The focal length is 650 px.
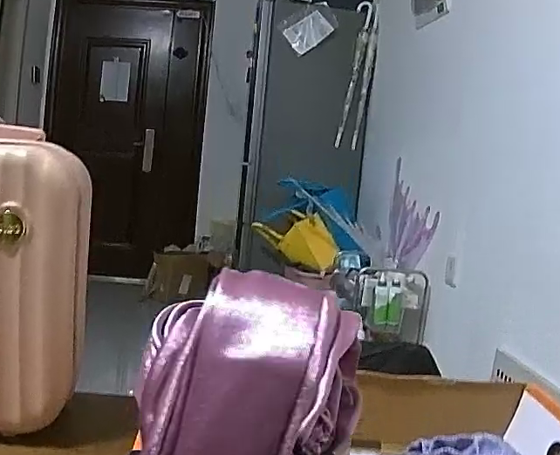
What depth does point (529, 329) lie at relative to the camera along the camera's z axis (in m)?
1.471

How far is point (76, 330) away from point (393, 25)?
8.381 ft

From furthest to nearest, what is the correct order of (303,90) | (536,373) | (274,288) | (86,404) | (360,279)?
1. (303,90)
2. (360,279)
3. (536,373)
4. (86,404)
5. (274,288)

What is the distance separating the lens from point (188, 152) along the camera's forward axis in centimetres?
480.2

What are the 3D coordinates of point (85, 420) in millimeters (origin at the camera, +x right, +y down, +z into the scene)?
(-173, 170, 545)

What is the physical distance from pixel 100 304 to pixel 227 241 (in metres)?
1.060

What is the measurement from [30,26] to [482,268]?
137.27 inches

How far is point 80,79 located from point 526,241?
12.719ft

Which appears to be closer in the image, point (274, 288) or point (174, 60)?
point (274, 288)

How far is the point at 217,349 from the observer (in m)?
0.108

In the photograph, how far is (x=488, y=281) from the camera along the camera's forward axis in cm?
172.6

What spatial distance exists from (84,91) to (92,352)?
2302 mm

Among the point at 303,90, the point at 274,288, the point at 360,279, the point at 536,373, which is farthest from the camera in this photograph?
the point at 303,90

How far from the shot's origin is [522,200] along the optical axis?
5.182 feet

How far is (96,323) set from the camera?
3601 mm

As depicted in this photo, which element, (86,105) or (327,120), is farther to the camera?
(86,105)

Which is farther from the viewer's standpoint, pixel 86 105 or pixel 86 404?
pixel 86 105

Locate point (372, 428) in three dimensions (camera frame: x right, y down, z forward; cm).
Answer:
(8.3, 17.6, 55.5)

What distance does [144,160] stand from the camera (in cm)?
475.7

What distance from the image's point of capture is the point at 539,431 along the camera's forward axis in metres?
0.513

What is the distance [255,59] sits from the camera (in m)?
3.113

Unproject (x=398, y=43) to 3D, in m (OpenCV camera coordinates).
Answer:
(0.511, -0.800, 2.713)

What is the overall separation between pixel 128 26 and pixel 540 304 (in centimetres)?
399.0
